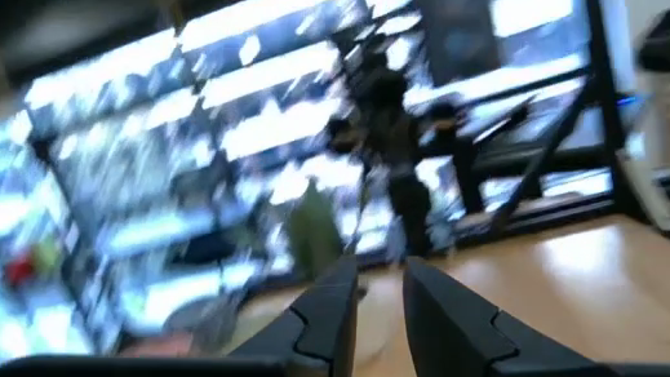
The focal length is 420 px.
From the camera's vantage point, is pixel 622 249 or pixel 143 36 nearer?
pixel 622 249

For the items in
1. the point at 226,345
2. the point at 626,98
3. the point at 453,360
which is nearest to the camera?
the point at 453,360

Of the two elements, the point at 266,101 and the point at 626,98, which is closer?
the point at 626,98

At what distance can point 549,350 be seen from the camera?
60 mm

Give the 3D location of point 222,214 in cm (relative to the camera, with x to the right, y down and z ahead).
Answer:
(-75.4, 18.0, 281.3)

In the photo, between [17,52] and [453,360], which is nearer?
[453,360]

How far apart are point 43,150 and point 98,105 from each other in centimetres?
53.3

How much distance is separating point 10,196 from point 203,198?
1415mm

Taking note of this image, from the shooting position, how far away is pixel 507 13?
142.5cm

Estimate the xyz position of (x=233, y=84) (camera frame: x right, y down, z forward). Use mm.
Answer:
(-721, -733, 2987)

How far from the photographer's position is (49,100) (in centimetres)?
299.4

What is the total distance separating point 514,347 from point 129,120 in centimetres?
335.9

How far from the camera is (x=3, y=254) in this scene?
3129 millimetres

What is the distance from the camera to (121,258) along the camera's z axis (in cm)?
298.9

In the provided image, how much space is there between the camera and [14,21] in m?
2.904

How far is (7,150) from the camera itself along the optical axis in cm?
303.1

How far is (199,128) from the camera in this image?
3.036 meters

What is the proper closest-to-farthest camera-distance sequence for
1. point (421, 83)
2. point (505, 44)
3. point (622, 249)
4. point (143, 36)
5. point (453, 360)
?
point (453, 360) → point (622, 249) → point (421, 83) → point (505, 44) → point (143, 36)

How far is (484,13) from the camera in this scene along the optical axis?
1.372 meters

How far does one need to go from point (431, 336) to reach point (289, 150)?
9.559 feet

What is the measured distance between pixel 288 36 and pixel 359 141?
2.534 m

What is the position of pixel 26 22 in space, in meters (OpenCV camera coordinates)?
(-2.122, -1.139, 2.905)

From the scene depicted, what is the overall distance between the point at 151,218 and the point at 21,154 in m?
1.042
